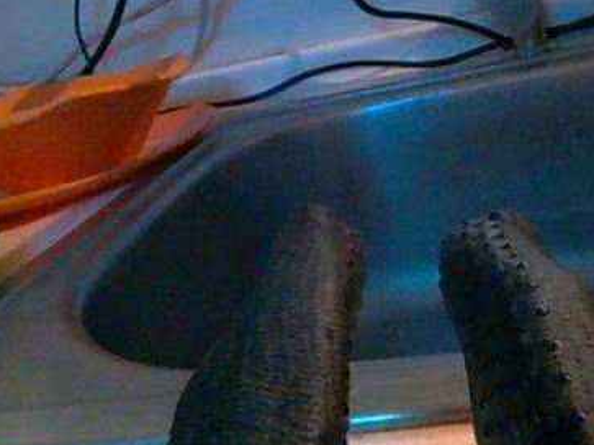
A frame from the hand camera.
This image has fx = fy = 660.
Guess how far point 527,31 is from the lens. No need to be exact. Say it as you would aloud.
forty-eight centimetres
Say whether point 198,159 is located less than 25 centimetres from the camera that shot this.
no
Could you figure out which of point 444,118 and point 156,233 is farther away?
point 444,118
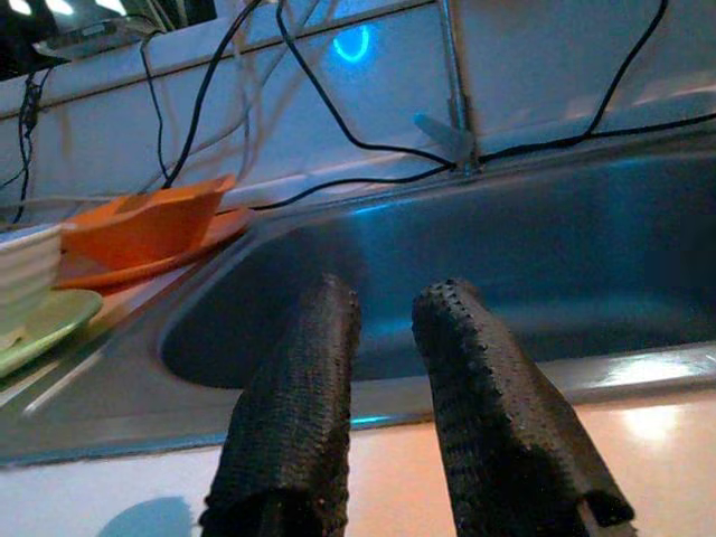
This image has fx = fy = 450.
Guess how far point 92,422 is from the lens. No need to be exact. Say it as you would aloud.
eighteen centimetres
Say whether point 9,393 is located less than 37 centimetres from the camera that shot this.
yes
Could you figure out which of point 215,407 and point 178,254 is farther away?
point 178,254
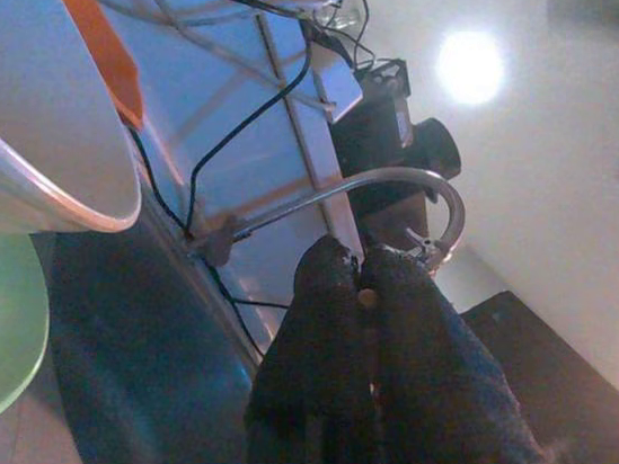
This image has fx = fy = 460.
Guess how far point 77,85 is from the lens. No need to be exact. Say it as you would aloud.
nineteen centimetres
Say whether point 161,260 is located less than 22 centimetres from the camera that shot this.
no
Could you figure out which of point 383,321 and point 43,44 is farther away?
point 43,44
